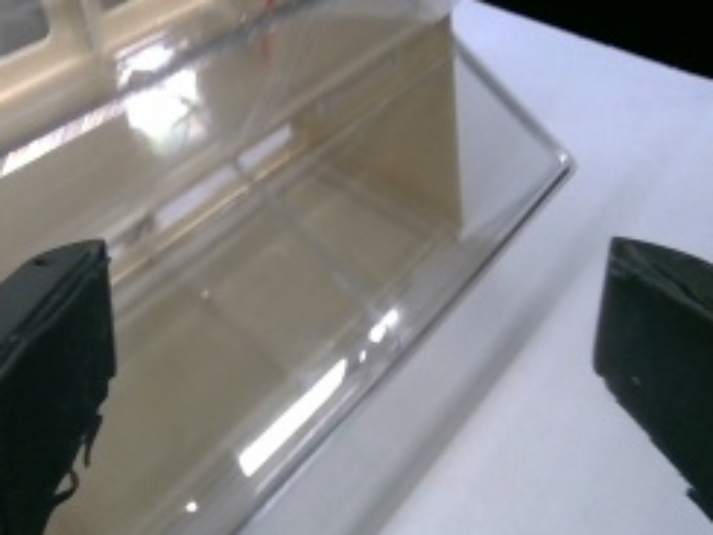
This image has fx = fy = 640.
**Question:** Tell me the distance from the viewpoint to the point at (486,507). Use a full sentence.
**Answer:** The distance from the camera to the point at (486,507) is 27.2 cm.

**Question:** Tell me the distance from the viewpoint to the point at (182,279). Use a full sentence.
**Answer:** The distance from the camera to the point at (182,279) is 33.7 cm.

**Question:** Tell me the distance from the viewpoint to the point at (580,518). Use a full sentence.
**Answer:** The distance from the camera to the point at (580,518) is 27.2 cm.

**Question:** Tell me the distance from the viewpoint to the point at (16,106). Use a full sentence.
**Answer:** The distance from the camera to the point at (16,106) is 22.4 cm.

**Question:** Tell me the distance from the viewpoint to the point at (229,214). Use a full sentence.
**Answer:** The distance from the camera to the point at (229,214) is 37.0 cm.

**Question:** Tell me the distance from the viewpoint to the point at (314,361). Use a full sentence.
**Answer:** The distance from the camera to the point at (314,361) is 31.1 cm.

